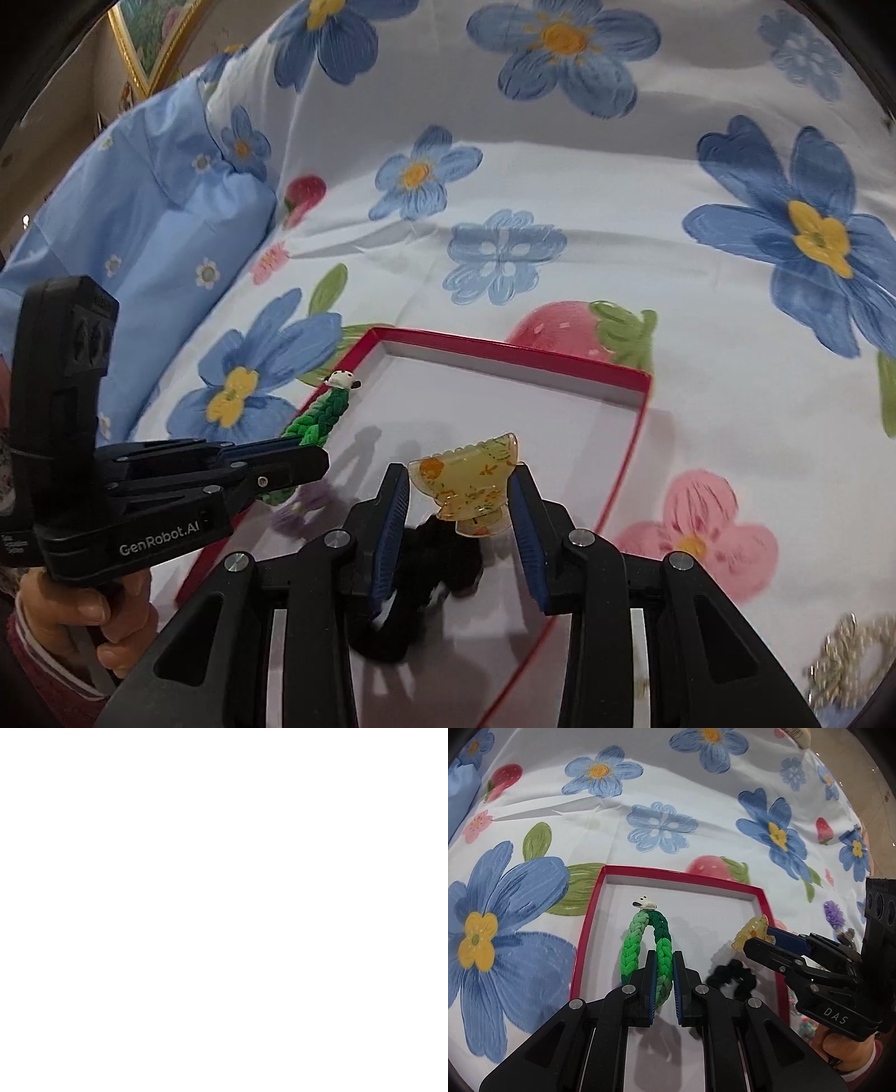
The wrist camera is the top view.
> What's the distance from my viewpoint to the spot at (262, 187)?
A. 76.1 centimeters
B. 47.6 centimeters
B
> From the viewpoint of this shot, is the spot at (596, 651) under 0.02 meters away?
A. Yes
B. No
B
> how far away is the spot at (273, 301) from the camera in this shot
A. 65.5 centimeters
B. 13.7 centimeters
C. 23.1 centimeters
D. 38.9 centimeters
D
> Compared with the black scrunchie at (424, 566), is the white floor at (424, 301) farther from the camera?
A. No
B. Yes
B
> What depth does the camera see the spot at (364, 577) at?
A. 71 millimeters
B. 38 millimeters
A
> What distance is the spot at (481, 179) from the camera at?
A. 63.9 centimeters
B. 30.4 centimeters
B
